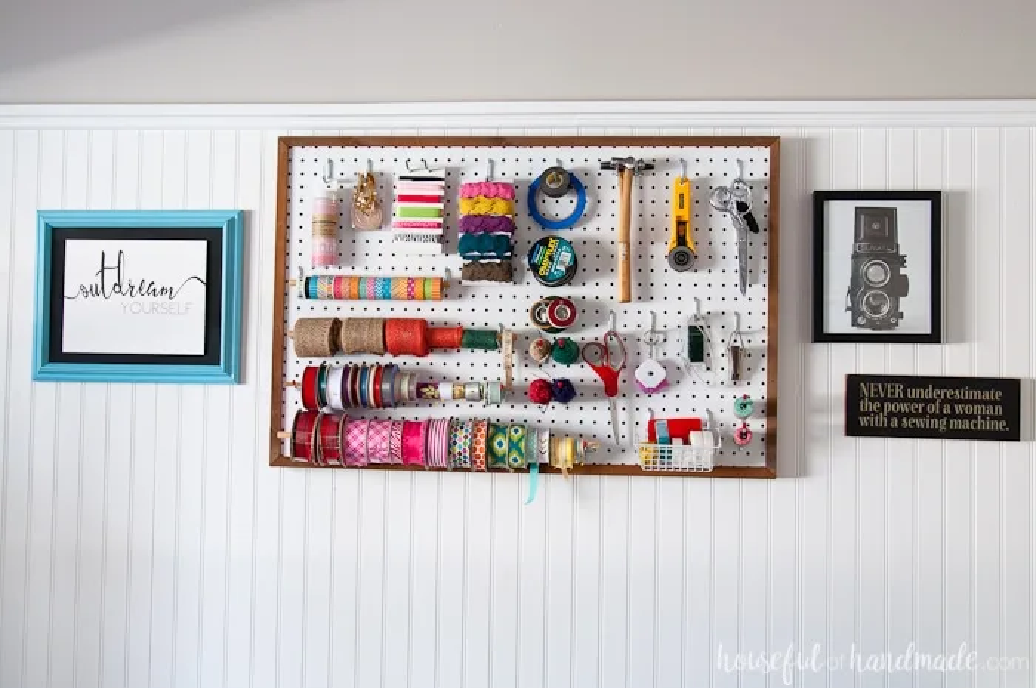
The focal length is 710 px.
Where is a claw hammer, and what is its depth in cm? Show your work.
Location: (625, 216)
Opposite edges: (623, 302), (628, 157)
Size in the image = √((628 - 623)² + (302 - 157)²) = 145 px
Physical size ≈ 27.0 cm
Depth = focal length · physical size / size in the image = 710 · 27.0 / 145 = 132.2 cm
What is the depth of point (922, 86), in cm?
136.0
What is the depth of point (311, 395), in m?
1.336
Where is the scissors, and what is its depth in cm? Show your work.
Location: (609, 367)
Opposite edges: (609, 312), (616, 443)
Size in the image = √((616 - 609)² + (443 - 312)²) = 131 px
Physical size ≈ 24.7 cm
Depth = focal length · physical size / size in the image = 710 · 24.7 / 131 = 133.9 cm
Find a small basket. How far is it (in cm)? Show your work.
Location: (677, 457)
Opposite edges: (640, 456), (714, 457)
Size in the image = √((714 - 640)² + (457 - 456)²) = 74 px
Physical size ≈ 13.4 cm
Depth = focal length · physical size / size in the image = 710 · 13.4 / 74 = 128.6 cm
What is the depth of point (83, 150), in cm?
142.9
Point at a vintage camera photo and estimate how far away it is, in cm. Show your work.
Location: (876, 268)
Opposite edges: (875, 336), (876, 193)
Size in the image = √((876 - 875)² + (336 - 193)²) = 143 px
Physical size ≈ 27.1 cm
Depth = focal length · physical size / size in the image = 710 · 27.1 / 143 = 134.6 cm
